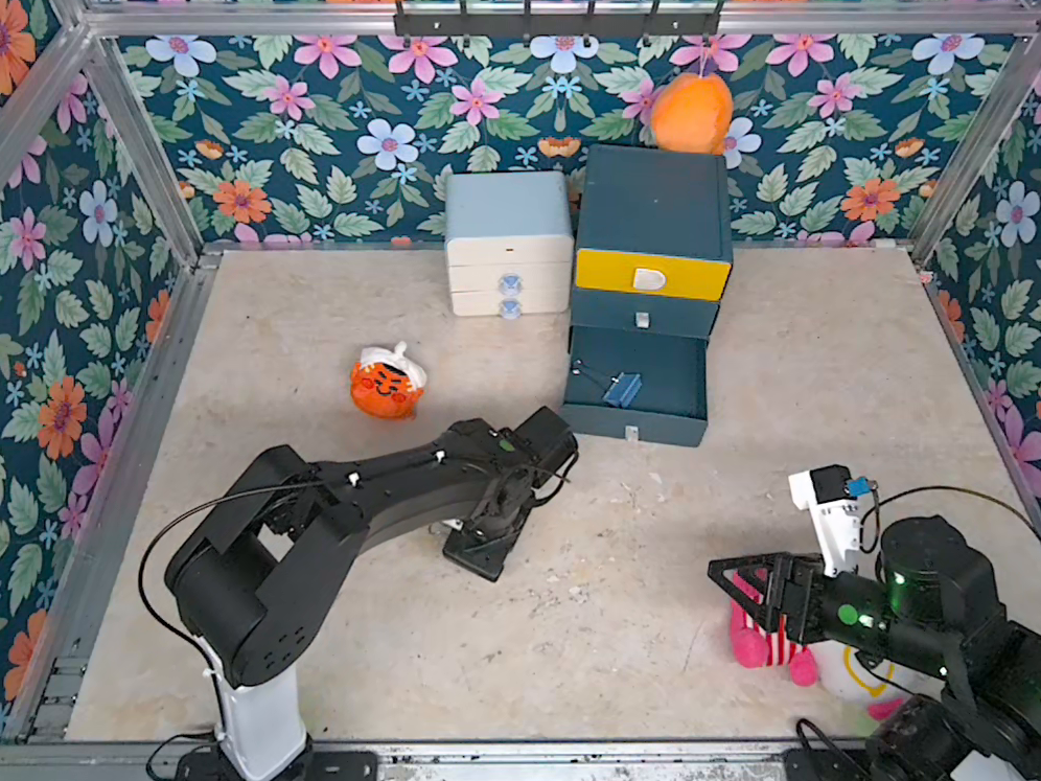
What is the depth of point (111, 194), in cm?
106.4
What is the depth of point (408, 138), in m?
1.119
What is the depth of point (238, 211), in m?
1.220
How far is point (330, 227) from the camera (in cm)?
124.3
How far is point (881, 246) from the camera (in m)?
1.237
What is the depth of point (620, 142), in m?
1.115
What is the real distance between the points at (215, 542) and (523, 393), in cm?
58.8
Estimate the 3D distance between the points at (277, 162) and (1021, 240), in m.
1.053
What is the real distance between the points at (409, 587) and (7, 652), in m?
0.446
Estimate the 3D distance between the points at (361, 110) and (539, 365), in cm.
44.0
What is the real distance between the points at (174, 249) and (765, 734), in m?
1.072
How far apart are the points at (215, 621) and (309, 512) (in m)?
0.086
